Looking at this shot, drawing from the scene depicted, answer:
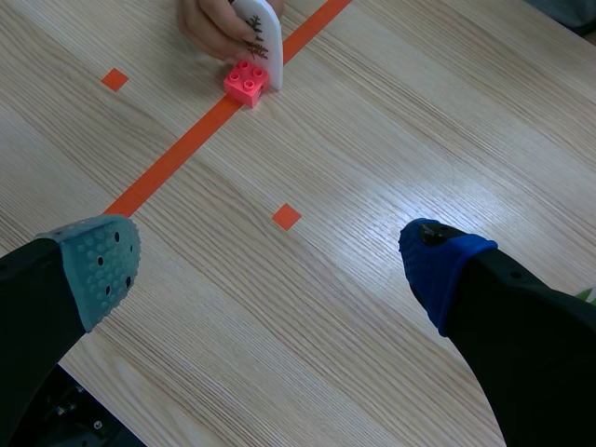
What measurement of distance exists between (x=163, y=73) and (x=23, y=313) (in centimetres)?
34.3

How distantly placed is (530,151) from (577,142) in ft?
0.205

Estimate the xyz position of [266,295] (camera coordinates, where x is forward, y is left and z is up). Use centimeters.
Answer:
(31.6, 3.2, -6.4)

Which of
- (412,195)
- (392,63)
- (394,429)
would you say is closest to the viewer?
(394,429)

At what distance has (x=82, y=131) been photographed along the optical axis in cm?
33.7

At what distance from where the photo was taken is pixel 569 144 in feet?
1.304

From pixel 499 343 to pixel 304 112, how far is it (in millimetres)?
325

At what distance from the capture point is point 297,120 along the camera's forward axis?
36.6 centimetres

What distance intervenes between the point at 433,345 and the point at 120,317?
269mm

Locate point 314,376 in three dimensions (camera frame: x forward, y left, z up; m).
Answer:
(0.302, -0.009, -0.129)

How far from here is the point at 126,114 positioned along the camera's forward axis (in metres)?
0.347

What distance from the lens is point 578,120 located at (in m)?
0.408

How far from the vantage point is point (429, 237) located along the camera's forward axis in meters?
0.102

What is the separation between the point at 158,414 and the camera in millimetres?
280

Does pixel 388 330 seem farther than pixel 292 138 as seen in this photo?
No

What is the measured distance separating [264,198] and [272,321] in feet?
0.364

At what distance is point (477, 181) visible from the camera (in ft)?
1.212

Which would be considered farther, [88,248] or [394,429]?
[394,429]

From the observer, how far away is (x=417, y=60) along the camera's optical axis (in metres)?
0.405

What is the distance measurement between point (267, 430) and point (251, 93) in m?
0.294

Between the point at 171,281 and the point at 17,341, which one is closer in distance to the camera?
the point at 17,341

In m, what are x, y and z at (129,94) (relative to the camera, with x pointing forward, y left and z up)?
(0.353, 0.170, 0.124)

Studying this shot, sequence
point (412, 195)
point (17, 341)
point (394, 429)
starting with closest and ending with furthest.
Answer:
point (17, 341)
point (394, 429)
point (412, 195)
